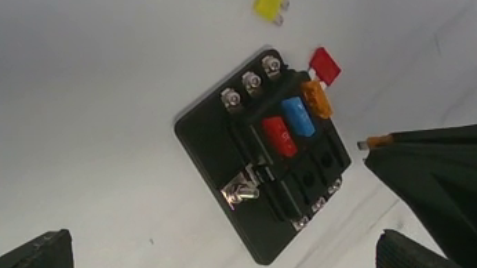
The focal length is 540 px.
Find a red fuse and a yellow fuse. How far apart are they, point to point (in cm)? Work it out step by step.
Red fuse: pixel (276, 131), depth: about 24.3 cm
Yellow fuse: pixel (313, 94), depth: about 25.6 cm
Gap across the image: about 2.6 cm
Depth gap = 25.6 - 24.3 = 1.3 cm
Total distance = sqrt(gap across the image^2 + depth gap^2) = sqrt(2.6^2 + 1.3^2) = 2.9 cm
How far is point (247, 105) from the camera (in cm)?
25.4
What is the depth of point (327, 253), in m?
0.30
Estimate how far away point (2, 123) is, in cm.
19.8
